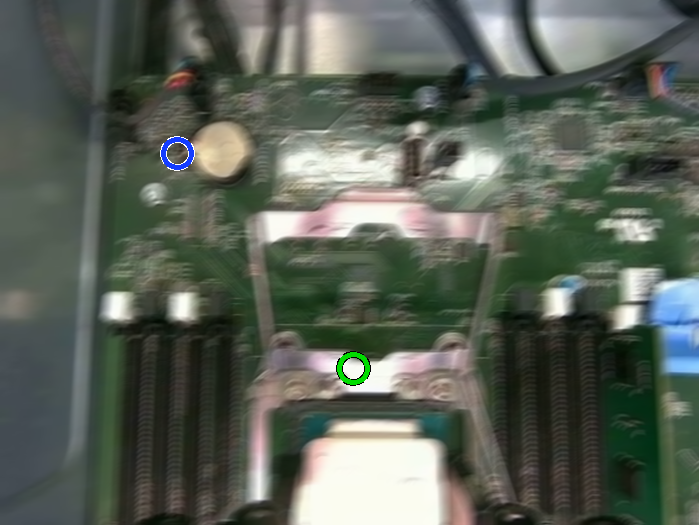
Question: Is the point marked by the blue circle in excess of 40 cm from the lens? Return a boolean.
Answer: False

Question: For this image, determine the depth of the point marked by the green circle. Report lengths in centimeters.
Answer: 15.6

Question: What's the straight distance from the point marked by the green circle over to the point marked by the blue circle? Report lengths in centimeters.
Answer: 9.6

